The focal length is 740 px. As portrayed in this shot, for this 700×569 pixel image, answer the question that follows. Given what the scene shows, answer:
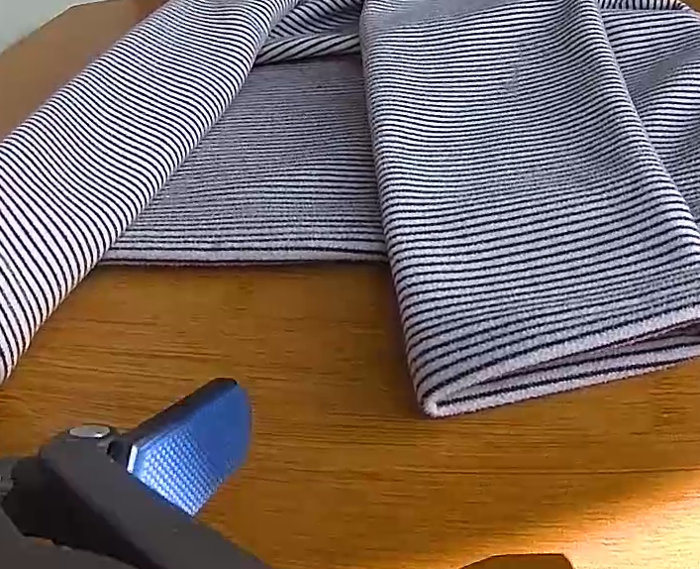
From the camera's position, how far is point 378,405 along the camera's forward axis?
0.702 ft

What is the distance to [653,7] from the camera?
14.99 inches

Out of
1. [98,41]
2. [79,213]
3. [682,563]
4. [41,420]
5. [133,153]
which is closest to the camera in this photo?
[682,563]

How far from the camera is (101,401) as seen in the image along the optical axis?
0.231 metres

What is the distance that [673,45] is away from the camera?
0.348m

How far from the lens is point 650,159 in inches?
10.18

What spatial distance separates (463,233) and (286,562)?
0.124m

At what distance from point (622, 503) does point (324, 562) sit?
0.251 feet

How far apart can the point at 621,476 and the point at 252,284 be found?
145mm

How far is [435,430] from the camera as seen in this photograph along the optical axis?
0.668 feet

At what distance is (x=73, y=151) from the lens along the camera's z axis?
268 mm

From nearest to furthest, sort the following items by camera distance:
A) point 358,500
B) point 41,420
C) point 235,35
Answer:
point 358,500, point 41,420, point 235,35

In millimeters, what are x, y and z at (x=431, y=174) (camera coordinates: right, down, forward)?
(31, -42, 279)

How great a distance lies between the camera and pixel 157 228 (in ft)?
0.959

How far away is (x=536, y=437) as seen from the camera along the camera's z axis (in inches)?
7.68

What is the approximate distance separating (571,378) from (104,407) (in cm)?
14.6

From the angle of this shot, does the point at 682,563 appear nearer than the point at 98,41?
Yes

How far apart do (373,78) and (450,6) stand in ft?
0.288

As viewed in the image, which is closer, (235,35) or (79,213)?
(79,213)

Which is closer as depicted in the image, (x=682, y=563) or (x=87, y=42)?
(x=682, y=563)

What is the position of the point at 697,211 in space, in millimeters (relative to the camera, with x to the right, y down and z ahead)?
(125, -25, 245)

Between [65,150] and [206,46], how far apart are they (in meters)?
0.135

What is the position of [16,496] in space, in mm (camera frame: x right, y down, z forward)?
(-45, 28, 88)
